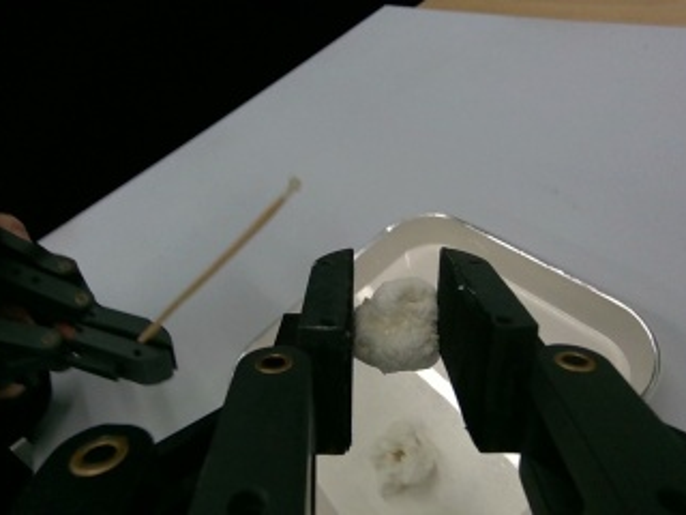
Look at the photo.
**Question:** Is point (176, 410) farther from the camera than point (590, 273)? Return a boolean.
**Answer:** True

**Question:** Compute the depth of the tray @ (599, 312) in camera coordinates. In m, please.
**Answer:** 0.188

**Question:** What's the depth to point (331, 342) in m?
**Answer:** 0.075

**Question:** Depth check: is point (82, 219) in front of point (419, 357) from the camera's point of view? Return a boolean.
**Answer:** False

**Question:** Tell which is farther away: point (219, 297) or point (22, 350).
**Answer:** point (219, 297)

